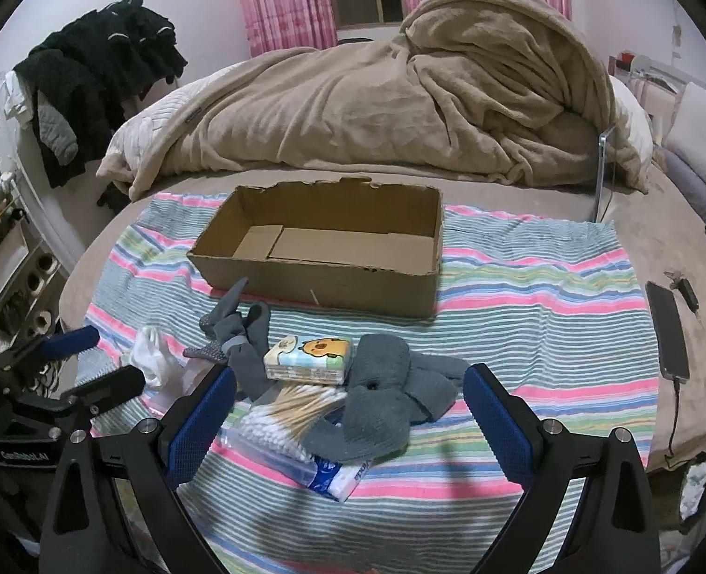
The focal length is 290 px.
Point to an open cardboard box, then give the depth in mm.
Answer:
(326, 281), 246 mm

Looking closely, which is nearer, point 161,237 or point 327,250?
point 327,250

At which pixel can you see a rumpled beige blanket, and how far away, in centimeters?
(401,99), 42.3 centimeters

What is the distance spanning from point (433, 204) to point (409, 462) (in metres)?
0.247

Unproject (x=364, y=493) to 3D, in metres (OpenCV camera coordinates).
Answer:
(0.008, 0.143, 0.162)

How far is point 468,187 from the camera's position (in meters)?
0.454

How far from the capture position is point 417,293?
0.230 metres

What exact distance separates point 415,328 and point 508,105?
42.7cm

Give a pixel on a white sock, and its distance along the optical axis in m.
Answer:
[153, 356], 0.180 m

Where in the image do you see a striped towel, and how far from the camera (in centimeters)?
[541, 304], 23.5 centimeters

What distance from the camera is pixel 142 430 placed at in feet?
0.200

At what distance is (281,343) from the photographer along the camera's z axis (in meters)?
0.236

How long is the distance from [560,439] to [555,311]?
0.760ft

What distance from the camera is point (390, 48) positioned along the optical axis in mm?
545

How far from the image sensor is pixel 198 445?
7.3 centimetres

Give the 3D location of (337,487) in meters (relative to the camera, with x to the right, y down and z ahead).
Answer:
(-0.010, 0.137, 0.162)

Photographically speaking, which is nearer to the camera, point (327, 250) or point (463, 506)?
point (463, 506)

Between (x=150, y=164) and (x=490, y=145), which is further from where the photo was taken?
(x=150, y=164)

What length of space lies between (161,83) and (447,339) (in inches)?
82.10

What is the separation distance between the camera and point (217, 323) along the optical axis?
9.34 inches

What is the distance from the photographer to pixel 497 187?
1.474 feet

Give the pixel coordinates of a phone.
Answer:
(669, 332)

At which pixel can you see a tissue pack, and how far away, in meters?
(310,356), 0.210 meters
